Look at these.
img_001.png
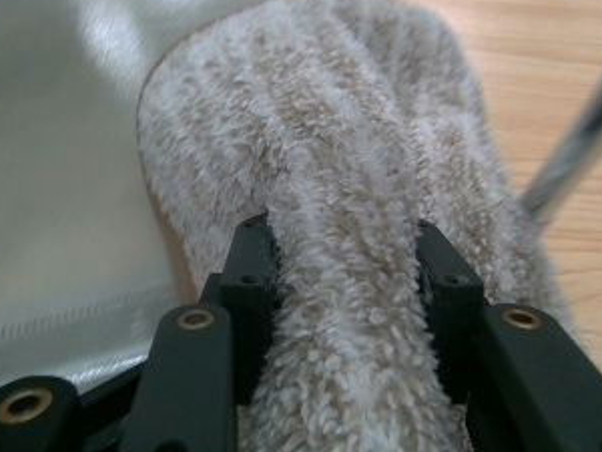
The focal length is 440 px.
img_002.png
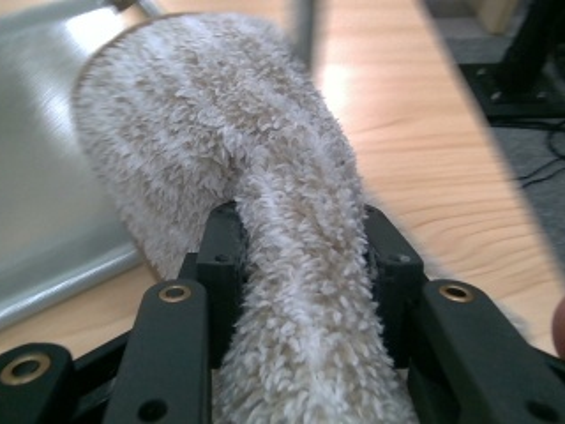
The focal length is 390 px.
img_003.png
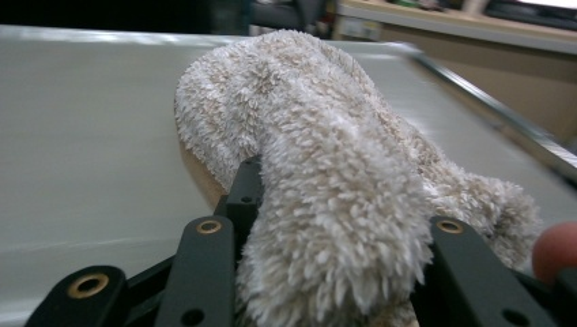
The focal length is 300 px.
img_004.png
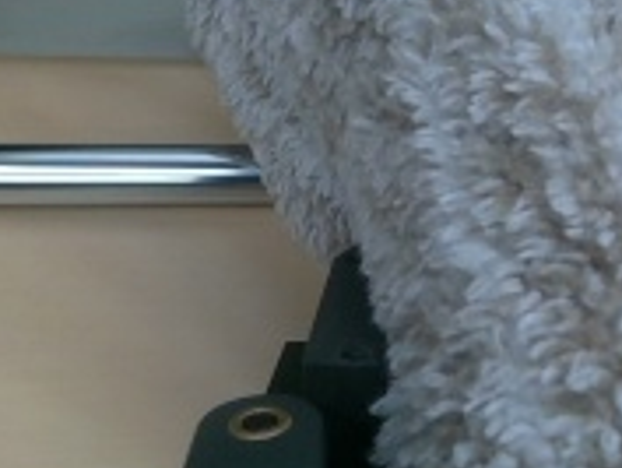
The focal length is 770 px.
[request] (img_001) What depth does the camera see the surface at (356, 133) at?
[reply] Roughly 93 mm.
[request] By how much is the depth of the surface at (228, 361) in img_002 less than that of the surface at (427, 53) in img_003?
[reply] 1291 mm.
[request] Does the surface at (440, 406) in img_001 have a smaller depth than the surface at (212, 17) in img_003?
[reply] Yes.
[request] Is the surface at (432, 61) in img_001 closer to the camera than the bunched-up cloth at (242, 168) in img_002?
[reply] No.
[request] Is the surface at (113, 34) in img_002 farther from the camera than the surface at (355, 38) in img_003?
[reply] No.
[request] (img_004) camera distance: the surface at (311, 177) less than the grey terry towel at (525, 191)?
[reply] No.
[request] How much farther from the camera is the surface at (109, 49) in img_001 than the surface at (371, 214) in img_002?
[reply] 121 mm.
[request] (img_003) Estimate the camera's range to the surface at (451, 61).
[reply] Roughly 1355 mm.
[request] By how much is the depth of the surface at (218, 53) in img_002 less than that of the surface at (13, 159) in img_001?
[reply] 78 mm.
